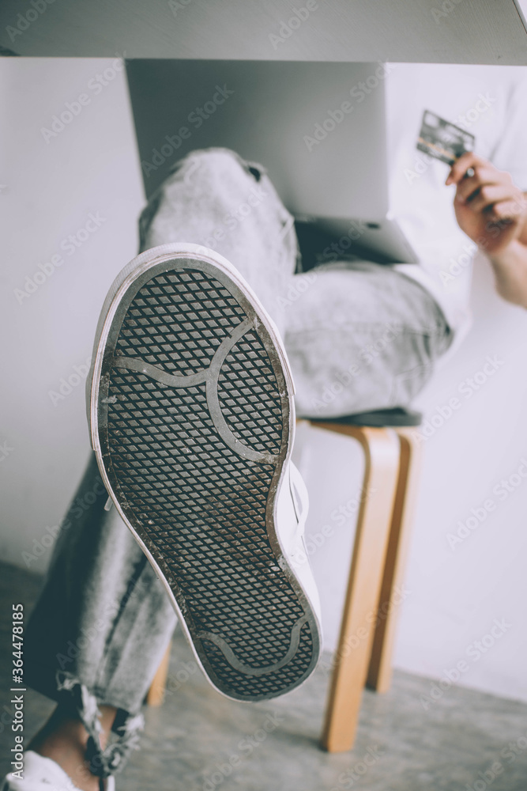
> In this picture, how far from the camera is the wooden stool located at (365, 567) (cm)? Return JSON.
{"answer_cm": 100.0}
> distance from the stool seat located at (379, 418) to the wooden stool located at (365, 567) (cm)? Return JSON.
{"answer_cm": 19.1}
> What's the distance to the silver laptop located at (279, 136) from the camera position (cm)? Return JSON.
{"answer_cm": 96.3}
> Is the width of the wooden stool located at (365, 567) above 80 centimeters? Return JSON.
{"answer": false}
